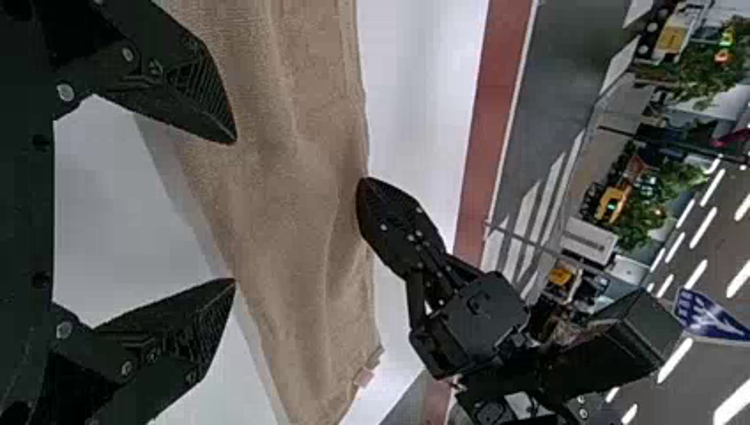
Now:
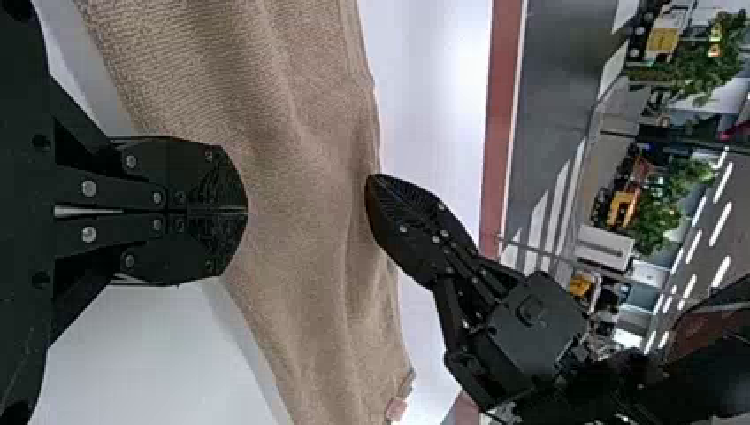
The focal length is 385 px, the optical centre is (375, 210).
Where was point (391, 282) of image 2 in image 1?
[368, 267]
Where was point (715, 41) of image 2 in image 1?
[725, 45]
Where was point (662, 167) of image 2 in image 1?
[656, 167]
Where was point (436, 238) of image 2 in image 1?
[411, 236]
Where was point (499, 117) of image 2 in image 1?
[499, 105]
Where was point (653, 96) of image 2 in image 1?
[656, 95]
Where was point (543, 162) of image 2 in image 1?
[539, 152]
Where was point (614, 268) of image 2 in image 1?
[595, 261]
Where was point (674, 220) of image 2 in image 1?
[660, 220]
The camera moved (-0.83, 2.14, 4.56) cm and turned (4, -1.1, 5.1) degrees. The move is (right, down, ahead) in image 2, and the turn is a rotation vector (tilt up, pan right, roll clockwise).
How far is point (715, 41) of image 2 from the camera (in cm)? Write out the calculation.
In image 1: (725, 45)
Lens distortion: small
With the camera's turn undone = (725, 45) rotated by (-4, 1.1, -5.1) degrees = (713, 43)
Disparity in x = 713 - 715 = -2 px, too small to triangulate
Depth by eye ~ 708.5 cm
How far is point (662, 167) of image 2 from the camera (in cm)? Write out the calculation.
In image 1: (656, 167)
Lens distortion: small
With the camera's turn undone = (656, 167) rotated by (-4, 1.1, -5.1) degrees = (661, 168)
Disparity in x = 661 - 662 = -1 px, too small to triangulate
Depth by eye ~ 967.8 cm
